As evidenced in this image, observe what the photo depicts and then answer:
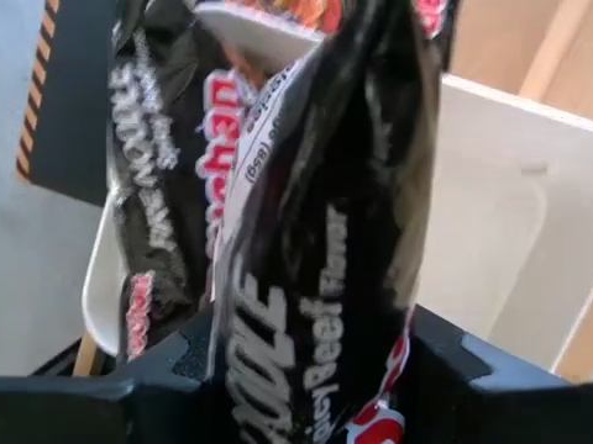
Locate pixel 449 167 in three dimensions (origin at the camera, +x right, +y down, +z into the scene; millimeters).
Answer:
(78, -28, 211)

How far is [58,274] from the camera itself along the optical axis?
3.868 feet

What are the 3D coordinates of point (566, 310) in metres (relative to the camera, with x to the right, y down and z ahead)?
(0.139, 0.046, 0.215)

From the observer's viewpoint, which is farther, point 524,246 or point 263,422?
point 524,246

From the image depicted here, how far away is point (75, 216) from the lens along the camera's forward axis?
1.16 metres

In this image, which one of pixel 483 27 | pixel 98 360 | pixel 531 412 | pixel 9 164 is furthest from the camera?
pixel 9 164

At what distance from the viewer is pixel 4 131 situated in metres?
1.15

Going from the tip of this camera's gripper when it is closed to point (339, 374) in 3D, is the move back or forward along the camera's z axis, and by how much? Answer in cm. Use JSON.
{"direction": "back", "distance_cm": 4.8}

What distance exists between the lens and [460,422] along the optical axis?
6.1 centimetres

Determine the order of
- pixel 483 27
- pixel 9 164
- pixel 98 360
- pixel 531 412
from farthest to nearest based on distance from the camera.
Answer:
pixel 9 164 > pixel 98 360 > pixel 483 27 > pixel 531 412

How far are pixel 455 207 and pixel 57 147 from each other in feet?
4.02

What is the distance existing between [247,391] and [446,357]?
3.3 cm

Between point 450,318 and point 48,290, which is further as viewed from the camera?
point 48,290

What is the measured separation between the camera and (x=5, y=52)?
1126 millimetres

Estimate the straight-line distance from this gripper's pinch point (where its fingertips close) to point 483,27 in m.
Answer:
0.17

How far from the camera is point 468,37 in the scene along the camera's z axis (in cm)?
20.5

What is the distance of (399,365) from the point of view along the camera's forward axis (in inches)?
2.69

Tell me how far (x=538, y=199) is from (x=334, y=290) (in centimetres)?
19.3

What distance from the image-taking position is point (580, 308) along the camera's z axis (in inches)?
8.43

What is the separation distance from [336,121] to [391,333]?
0.110 feet

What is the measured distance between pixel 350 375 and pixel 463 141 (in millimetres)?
166

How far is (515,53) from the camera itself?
20.4 centimetres

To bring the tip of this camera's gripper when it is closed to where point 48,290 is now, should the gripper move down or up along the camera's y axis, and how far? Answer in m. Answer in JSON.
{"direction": "down", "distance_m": 0.194}

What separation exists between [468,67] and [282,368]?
0.20 meters

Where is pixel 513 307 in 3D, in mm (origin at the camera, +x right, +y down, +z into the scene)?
(113, 45, 216)

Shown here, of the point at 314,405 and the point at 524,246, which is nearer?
the point at 314,405

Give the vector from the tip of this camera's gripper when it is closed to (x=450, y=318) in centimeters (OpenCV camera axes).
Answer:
(8.0, 3.2, 11.0)
